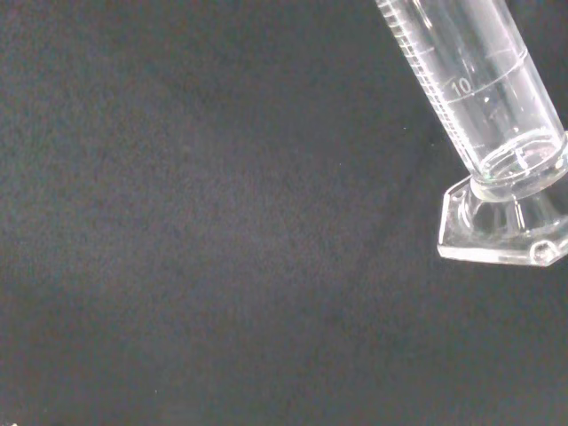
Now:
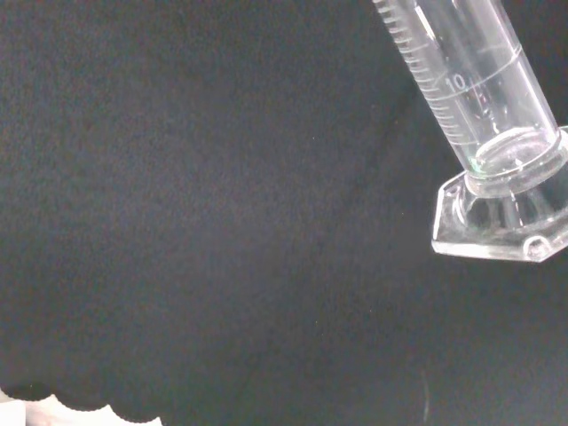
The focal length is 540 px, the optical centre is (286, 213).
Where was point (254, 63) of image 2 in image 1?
[273, 86]
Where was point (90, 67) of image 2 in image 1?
[103, 96]
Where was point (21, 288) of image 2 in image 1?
[38, 326]
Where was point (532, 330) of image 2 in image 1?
out of view
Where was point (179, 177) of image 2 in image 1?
[198, 208]
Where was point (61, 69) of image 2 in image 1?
[75, 99]
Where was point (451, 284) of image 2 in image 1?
[502, 325]
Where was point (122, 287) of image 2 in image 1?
[140, 324]
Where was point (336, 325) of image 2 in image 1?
[373, 369]
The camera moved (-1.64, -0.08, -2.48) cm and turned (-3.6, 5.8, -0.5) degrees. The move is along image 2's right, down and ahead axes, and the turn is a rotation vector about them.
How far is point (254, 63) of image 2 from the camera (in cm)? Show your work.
Match in image 1: (273, 86)
Lens distortion: small
Without the rotation = (273, 86) rotated by (3.6, -5.8, 0.5) degrees = (219, 48)
Disparity in x = 219 − 254 = -35 px
Pixels from centre = 219 − 286 = -67 px
Depth = (focal length × move right − pixels from centre × move ahead) / disparity = (540 × (-1.64) − (-67) × (-2.48)) / (-35) = (-885.6 − 166.16) / (-35) = -1051.76 / (-35) = 30.1 cm
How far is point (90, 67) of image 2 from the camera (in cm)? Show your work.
Match in image 1: (103, 96)
Lens distortion: small
Without the rotation = (103, 96) rotated by (3.6, -5.8, 0.5) degrees = (37, 52)
Disparity in x = 37 − 90 = -53 px
Pixels from centre = 37 − 286 = -249 px
Depth = (focal length × move right − pixels from centre × move ahead) / disparity = (540 × (-1.64) − (-249) × (-2.48)) / (-53) = (-885.6 − 617.52) / (-53) = -1503.12 / (-53) = 28.4 cm
